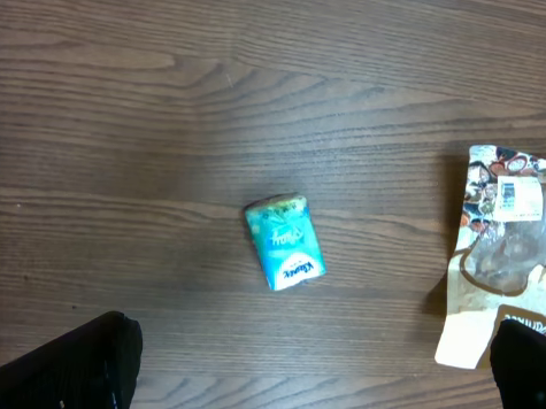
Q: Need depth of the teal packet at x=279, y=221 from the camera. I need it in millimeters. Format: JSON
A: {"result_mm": 310}
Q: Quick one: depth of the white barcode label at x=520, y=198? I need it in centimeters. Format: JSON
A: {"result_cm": 32.2}
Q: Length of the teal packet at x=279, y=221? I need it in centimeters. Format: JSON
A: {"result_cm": 7.7}
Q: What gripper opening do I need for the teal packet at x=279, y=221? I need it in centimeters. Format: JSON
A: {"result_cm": 5.0}
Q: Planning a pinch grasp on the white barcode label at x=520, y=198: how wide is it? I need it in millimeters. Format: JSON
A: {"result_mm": 40}
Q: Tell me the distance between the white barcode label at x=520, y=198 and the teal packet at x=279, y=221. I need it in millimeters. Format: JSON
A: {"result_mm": 208}
